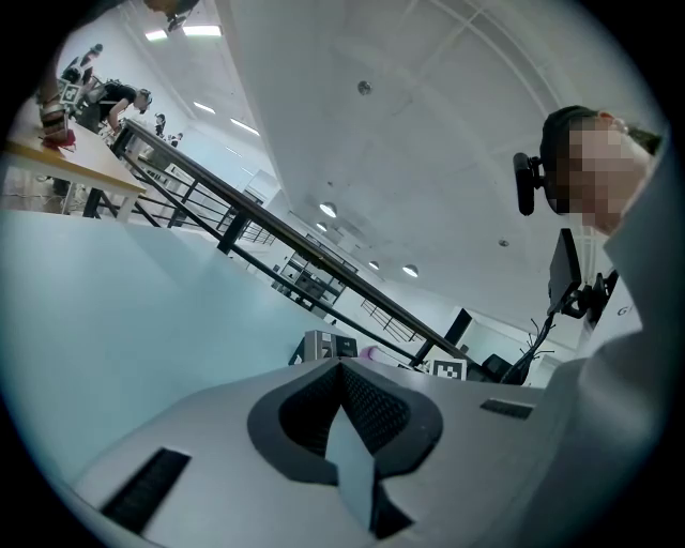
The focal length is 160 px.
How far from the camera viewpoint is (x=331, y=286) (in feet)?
25.036

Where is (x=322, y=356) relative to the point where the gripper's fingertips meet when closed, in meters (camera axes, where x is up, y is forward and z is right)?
(-0.102, 0.171, -0.045)

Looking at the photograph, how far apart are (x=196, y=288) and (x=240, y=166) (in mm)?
5716

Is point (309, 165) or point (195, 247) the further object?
point (309, 165)

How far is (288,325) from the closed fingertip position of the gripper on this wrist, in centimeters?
42.1

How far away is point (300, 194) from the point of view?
5.087 meters

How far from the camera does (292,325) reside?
49.4 cm

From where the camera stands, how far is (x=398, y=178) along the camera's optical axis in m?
3.014

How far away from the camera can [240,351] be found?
25.0 cm

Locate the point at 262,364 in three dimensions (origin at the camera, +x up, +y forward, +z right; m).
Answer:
(-0.169, 0.260, -0.149)

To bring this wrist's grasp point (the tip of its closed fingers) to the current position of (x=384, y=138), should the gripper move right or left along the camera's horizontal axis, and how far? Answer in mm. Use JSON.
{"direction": "right", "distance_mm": 750}

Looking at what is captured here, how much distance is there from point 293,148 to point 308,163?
0.821 metres

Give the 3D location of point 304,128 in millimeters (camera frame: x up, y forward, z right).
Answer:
(2688, 2347, -704)

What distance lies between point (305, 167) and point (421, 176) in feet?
9.171

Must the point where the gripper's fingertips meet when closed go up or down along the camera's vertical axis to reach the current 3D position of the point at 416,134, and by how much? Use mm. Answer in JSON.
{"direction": "up", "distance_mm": 2305}

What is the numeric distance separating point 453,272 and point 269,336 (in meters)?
5.012

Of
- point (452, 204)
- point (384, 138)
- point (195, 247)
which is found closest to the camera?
point (195, 247)

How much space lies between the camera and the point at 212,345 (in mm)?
213

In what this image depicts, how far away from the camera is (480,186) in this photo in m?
2.021

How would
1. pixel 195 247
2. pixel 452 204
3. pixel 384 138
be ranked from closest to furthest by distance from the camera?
pixel 195 247
pixel 384 138
pixel 452 204

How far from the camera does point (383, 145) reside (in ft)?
8.149

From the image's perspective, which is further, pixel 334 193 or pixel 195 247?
pixel 334 193

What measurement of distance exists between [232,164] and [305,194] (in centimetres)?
260.5

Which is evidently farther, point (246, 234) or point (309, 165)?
point (246, 234)

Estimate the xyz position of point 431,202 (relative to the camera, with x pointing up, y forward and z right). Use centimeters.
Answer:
(151.9, 302.0, 189.9)

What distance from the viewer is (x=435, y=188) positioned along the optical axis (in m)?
2.697

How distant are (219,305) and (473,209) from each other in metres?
3.731
